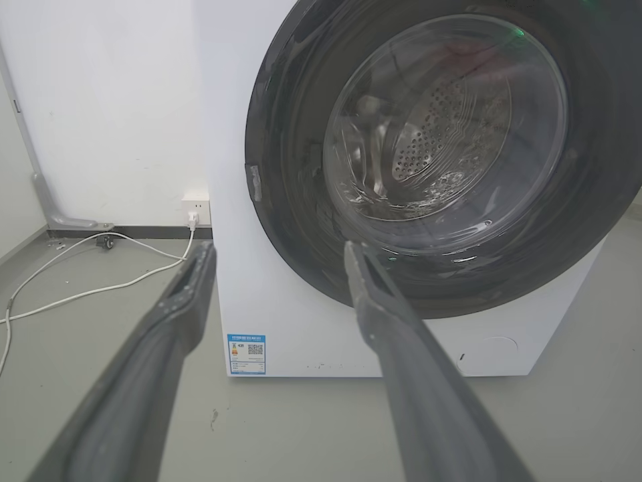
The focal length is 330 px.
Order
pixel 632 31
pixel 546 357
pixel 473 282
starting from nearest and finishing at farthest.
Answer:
pixel 632 31
pixel 473 282
pixel 546 357

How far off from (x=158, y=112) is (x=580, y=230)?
105.6 cm

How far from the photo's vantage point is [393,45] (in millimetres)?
380

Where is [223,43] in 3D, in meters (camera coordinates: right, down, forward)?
(-0.112, -0.227, 0.358)

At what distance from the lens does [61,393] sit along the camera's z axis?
24.86 inches

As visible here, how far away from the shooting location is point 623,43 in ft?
1.166

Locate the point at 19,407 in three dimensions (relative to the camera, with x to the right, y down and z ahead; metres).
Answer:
(-0.609, 0.340, 0.594)

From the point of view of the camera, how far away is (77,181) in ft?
3.415

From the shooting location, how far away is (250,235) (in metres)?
0.492

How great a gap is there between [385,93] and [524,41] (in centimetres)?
16.0

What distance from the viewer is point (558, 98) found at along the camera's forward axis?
1.348 feet

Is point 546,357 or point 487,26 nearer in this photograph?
point 487,26

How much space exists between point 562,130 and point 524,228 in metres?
0.136

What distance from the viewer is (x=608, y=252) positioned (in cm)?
122.9

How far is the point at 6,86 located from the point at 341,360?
3.982ft

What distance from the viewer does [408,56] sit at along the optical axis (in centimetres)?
39.8

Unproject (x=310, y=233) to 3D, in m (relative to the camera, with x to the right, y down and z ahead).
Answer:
(-0.015, -0.011, 0.467)

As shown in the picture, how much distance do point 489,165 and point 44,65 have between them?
118.4 centimetres

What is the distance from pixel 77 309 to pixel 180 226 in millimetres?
442

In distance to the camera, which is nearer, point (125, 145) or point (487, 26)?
point (487, 26)

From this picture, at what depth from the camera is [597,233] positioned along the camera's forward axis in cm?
46.6

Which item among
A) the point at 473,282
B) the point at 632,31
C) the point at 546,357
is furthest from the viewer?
the point at 546,357

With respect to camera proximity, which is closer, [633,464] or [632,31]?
[632,31]
